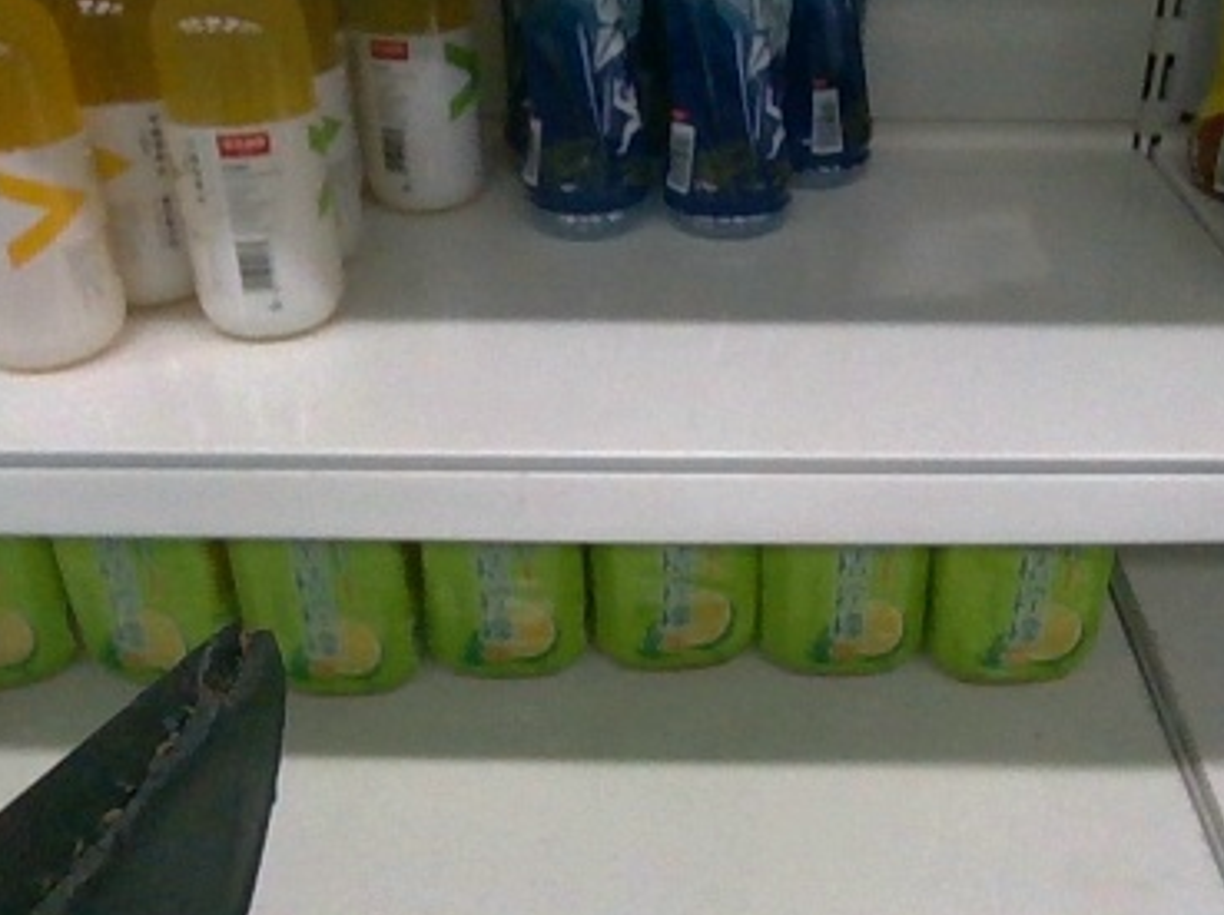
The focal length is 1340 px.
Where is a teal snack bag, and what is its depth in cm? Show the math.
Pixel: (330, 598)
Edge pixels: (243, 618), (416, 618)
Apparent size = 416 - 243 = 173 px
True size ≈ 9.4 cm
Distance = focal length * true size / apparent size = 1340 * 9.4 / 173 = 72.8 cm
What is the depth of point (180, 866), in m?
0.08
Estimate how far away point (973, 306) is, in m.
0.63
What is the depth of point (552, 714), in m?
0.75
